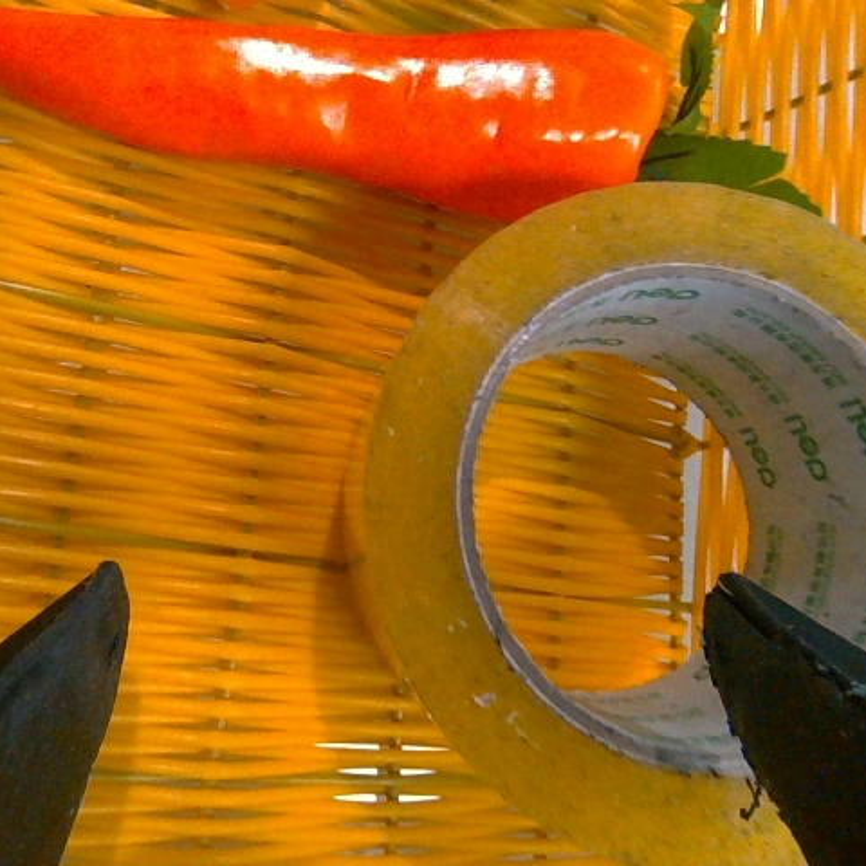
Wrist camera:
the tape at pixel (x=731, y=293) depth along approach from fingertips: 0.042 metres
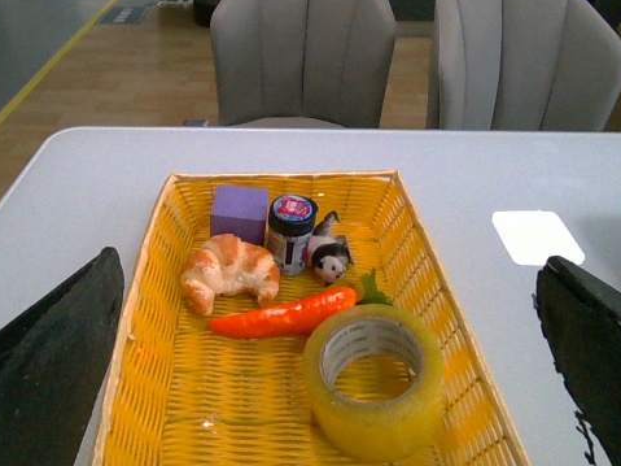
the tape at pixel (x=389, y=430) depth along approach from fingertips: 0.140 metres
